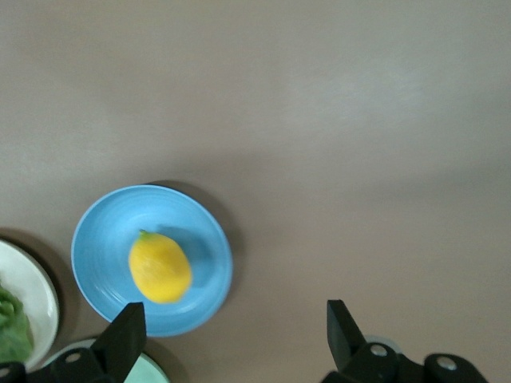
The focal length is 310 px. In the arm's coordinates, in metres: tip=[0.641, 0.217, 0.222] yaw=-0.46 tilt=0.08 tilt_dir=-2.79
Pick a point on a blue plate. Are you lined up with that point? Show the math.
Blue plate: pixel (108, 227)
Going straight down, the gripper lands at: (256, 209)
Gap right in the picture ≈ -0.183 m
Gap up in the picture ≈ -0.019 m
Picture right, in the arm's axes = (cos(yaw), sin(yaw)) = (cos(-0.46), sin(-0.46)) = (0.896, -0.444)
Picture up, in the arm's axes = (-sin(yaw), cos(yaw)) = (0.444, 0.896)
Move = gap right × picture right + gap up × picture up = -0.183 × (0.896, -0.444) + (-0.019) × (0.444, 0.896) = (-0.172, 0.064) m
Goal = tip + move = (0.641, 0.217) + (-0.172, 0.064) = (0.469, 0.281) m
Length of the move = √((-0.172)² + 0.064²) = 0.184 m
Lined up (within 0.02 m)? 0.184 ≥ 0.02, so no
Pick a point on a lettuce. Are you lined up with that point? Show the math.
Lettuce: pixel (17, 346)
Going straight down, the gripper lands at: (256, 209)
Gap right in the picture ≈ -0.315 m
Gap up in the picture ≈ -0.177 m
Picture right, in the arm's axes = (cos(yaw), sin(yaw)) = (cos(-0.46), sin(-0.46)) = (0.896, -0.444)
Picture up, in the arm's axes = (-sin(yaw), cos(yaw)) = (0.444, 0.896)
Move = gap right × picture right + gap up × picture up = -0.315 × (0.896, -0.444) + (-0.177) × (0.444, 0.896) = (-0.361, -0.019) m
Goal = tip + move = (0.641, 0.217) + (-0.361, -0.019) = (0.280, 0.198) m
Length of the move = √((-0.361)² + (-0.019)²) = 0.361 m
Lined up (within 0.02 m)? 0.361 ≥ 0.02, so no
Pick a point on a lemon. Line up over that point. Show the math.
Lemon: pixel (160, 269)
Going straight down, the gripper lands at: (256, 209)
Gap right in the picture ≈ -0.102 m
Gap up in the picture ≈ -0.052 m
Picture right, in the arm's axes = (cos(yaw), sin(yaw)) = (cos(-0.46), sin(-0.46)) = (0.896, -0.444)
Picture up, in the arm's axes = (-sin(yaw), cos(yaw)) = (0.444, 0.896)
Move = gap right × picture right + gap up × picture up = -0.102 × (0.896, -0.444) + (-0.052) × (0.444, 0.896) = (-0.114, -0.001) m
Goal = tip + move = (0.641, 0.217) + (-0.114, -0.001) = (0.527, 0.216) m
Length of the move = √((-0.114)² + (-0.001)²) = 0.114 m
Lined up before moving (within 0.02 m)? 0.114 ≥ 0.02, so no
